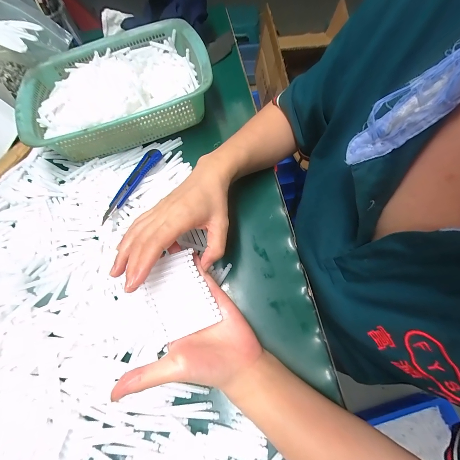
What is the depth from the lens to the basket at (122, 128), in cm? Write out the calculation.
Edges: (16, 124), (210, 64)
True span across the line of sight ~ 34.9 cm
Apparent span = sqrt((210 - 16)**2 + (124 - 64)**2) = 203 px
Focal length ~ 240 px
Depth = focal length * true span / apparent span = 240 * 34.9 / 203 = 41.3 cm
